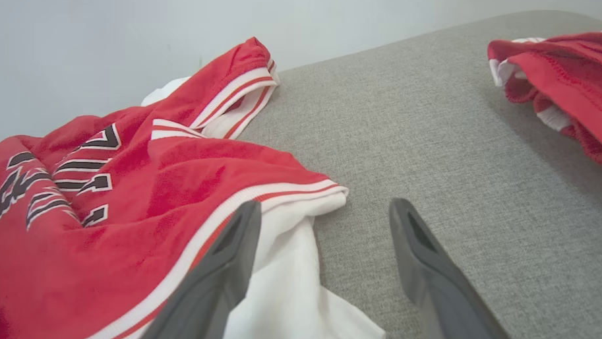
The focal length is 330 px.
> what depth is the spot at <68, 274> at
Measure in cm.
15.6
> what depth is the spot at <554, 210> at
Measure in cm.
13.6
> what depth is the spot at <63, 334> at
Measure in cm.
14.5
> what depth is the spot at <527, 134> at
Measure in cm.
17.7
